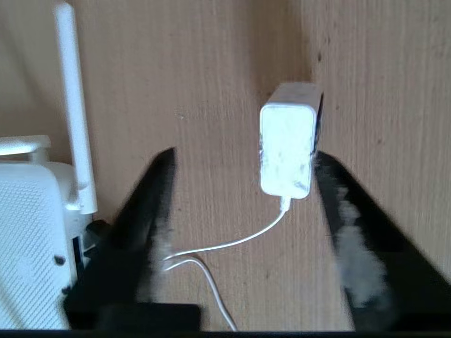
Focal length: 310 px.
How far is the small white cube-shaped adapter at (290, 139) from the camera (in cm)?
15.5
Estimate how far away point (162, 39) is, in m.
0.231
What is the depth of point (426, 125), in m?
0.183
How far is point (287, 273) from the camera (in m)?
0.234
